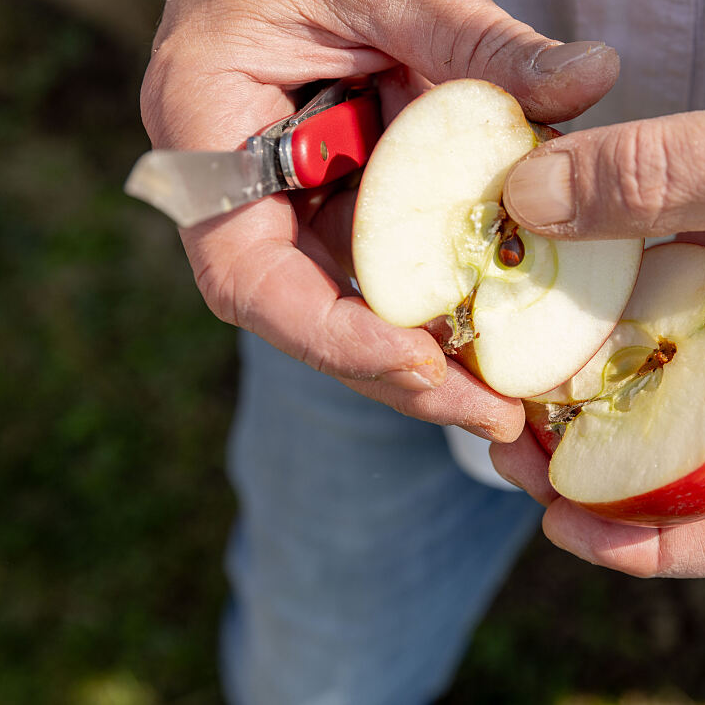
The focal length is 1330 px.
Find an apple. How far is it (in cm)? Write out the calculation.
Position in the image: (480, 247)
Edge pixels: (394, 119), (569, 377)
Span in the image = sqrt((569 - 394)^2 + (377 - 119)^2) = 312 px
Real span ≈ 6.8 cm
Distance = focal length * real span / span in the image = 1330 * 6.8 / 312 = 29.0 cm
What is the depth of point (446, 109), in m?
0.279
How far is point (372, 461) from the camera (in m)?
0.391
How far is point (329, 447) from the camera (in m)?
0.389
